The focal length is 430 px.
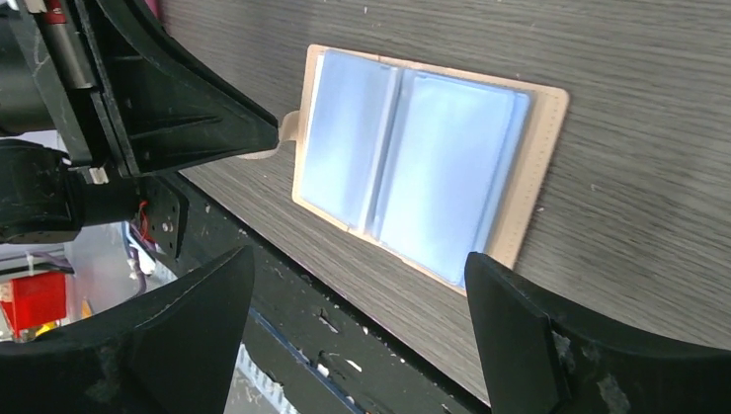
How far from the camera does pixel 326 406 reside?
0.995 feet

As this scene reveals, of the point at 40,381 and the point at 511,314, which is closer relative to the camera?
the point at 40,381

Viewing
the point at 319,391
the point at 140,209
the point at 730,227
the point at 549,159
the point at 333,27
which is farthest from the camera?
the point at 140,209

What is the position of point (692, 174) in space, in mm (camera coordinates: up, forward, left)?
(12, 152, -117)

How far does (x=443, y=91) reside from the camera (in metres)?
0.20

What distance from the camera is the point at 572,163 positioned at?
0.584 ft

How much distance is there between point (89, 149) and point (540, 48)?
0.694 feet

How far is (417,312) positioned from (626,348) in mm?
179

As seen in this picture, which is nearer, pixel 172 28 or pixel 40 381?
pixel 40 381

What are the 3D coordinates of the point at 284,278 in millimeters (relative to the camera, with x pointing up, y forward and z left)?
(-54, 320, 60)

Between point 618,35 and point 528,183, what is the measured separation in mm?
65

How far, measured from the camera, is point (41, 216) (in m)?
0.36

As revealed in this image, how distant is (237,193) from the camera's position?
348 millimetres

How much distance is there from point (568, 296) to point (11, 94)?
270 millimetres

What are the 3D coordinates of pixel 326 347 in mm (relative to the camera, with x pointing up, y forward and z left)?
(-99, 298, 27)

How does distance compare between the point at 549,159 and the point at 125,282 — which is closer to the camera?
the point at 549,159

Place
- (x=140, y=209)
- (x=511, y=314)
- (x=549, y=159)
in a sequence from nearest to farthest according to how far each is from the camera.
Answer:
(x=511, y=314) → (x=549, y=159) → (x=140, y=209)

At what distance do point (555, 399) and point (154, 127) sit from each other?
0.22 metres

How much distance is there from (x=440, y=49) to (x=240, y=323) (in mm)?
158

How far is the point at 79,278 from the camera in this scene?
68.0 cm

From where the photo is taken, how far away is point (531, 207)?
0.19 m

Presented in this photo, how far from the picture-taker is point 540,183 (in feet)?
0.61

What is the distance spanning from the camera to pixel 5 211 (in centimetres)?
34.2
